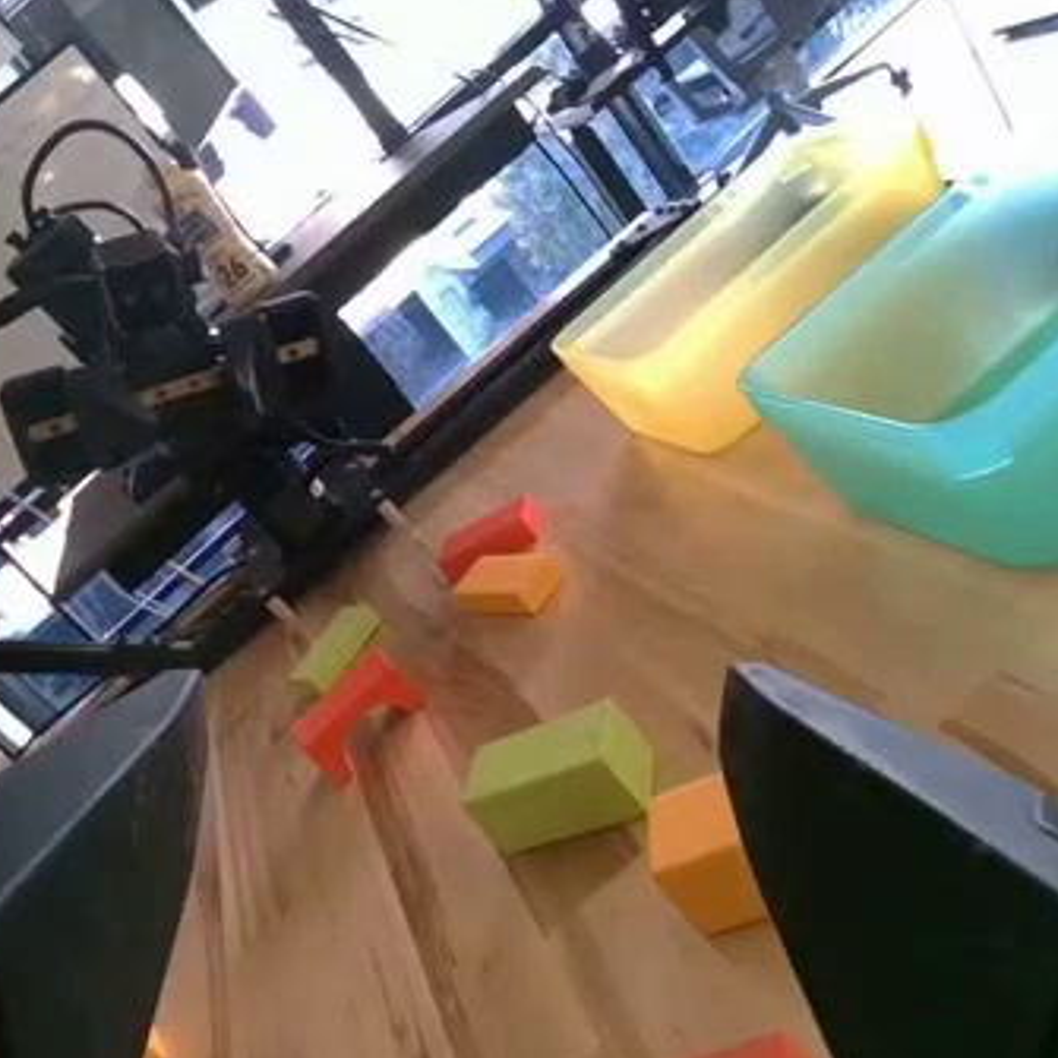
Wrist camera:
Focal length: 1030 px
Horizontally in the image, the orange block at <705, 876> is, relative to the red block at <374, 686>, to the right.
In this shot, the vertical image direction of the orange block at <705, 876> with respect to the red block at <374, 686> is down.
If the robot picked up the orange block at <705, 876>, it would carry it to the teal bin at <1034, 263> by moving it to the right in the frame.
Taking the green block at <557, 784> as reference, the red block at <374, 686> appears on the left side in the photo.
the depth move for the red block at <374, 686> to reach the green block at <557, 784>, relative to the camera, is closer
Along the camera's depth axis, the red block at <374, 686> relative to the orange block at <705, 876> is farther.
